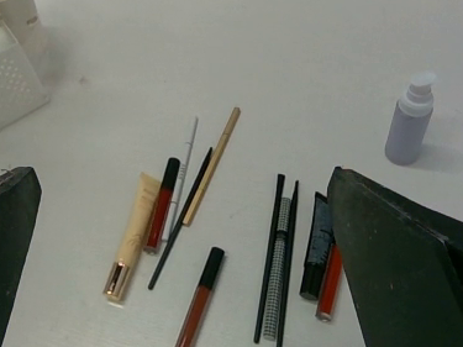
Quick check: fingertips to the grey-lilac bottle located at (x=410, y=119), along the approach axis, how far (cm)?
19.5 cm.

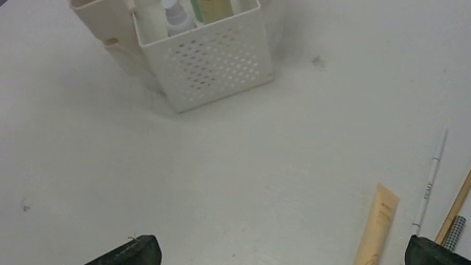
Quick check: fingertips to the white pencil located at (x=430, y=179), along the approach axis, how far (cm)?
18.0 cm.

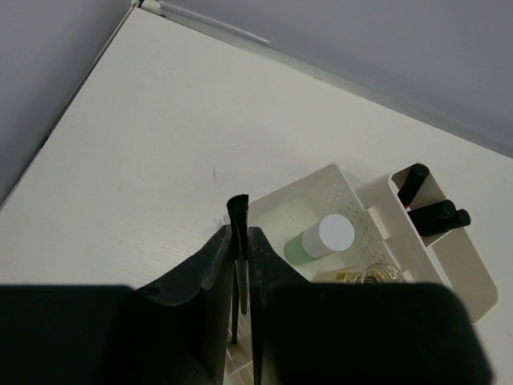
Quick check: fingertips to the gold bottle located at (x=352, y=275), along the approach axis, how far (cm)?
3.6 cm.

